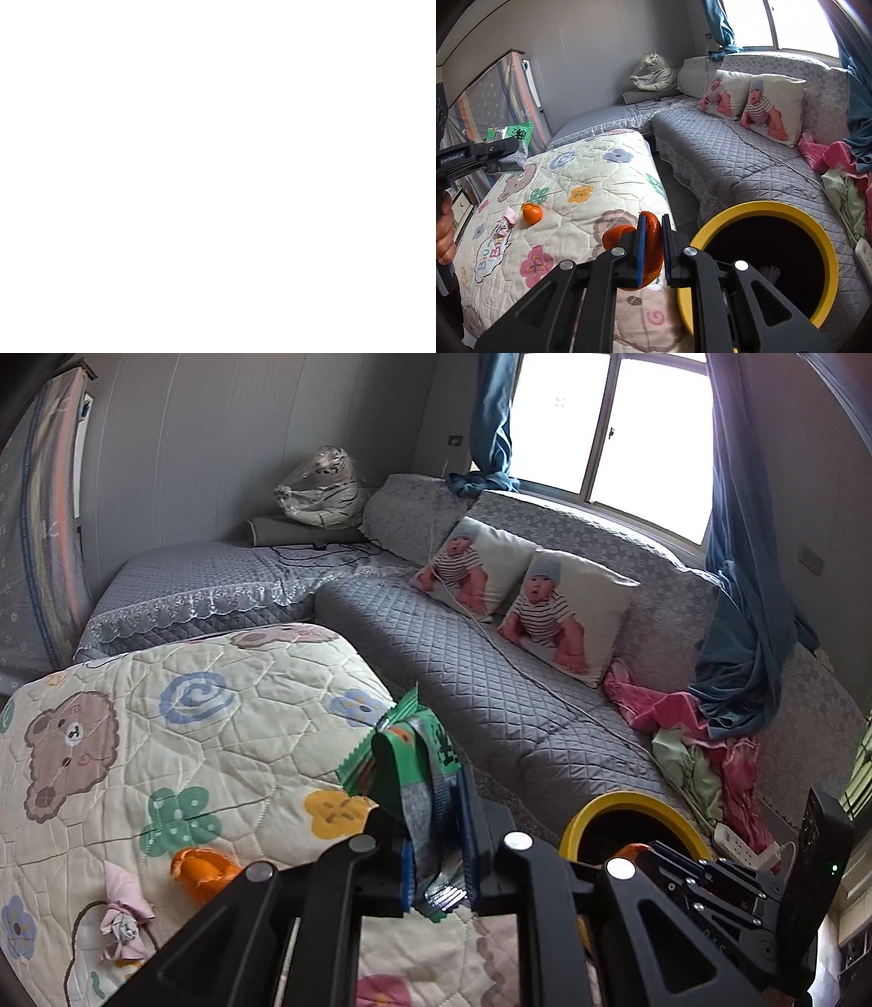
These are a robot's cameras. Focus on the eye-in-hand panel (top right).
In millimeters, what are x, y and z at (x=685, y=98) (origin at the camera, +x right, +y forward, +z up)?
(330, 1635, 832)

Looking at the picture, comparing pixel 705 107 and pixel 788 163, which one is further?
pixel 705 107

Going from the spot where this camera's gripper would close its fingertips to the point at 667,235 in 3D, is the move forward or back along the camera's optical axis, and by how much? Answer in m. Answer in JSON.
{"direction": "back", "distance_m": 0.031}

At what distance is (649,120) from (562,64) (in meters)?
1.534

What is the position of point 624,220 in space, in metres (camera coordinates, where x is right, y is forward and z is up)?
(-0.047, 0.262, -0.071)

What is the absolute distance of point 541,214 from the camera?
0.304 meters

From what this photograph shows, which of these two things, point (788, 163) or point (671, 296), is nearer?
point (671, 296)

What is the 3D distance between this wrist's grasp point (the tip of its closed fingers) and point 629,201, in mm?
179

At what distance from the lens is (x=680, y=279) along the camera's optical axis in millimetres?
66

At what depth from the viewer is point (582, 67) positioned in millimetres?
1675

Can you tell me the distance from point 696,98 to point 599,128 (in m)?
1.059

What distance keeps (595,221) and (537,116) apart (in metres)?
1.902

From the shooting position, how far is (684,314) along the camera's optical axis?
147 millimetres

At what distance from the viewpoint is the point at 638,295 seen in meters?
0.165

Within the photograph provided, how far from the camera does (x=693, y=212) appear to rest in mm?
937

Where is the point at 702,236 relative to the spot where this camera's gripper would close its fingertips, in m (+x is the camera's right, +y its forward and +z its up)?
(0.073, 0.109, -0.056)

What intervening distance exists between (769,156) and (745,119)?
1.236 feet

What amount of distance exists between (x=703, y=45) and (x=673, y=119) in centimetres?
157.9

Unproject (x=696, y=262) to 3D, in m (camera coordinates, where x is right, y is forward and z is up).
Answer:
(0.020, 0.070, -0.041)

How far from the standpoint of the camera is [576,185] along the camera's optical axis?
0.363 m

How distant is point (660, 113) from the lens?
4.011 ft

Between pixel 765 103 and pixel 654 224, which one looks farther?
pixel 765 103

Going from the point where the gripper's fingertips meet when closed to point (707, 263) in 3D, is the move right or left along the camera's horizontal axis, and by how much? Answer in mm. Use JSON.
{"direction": "right", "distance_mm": 24}

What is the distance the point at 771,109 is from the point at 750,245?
72.0cm

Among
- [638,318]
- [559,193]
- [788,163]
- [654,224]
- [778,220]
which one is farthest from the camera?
[788,163]

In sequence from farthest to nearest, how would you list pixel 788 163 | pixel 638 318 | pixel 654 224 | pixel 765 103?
pixel 765 103
pixel 788 163
pixel 638 318
pixel 654 224

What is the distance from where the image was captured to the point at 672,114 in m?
1.151
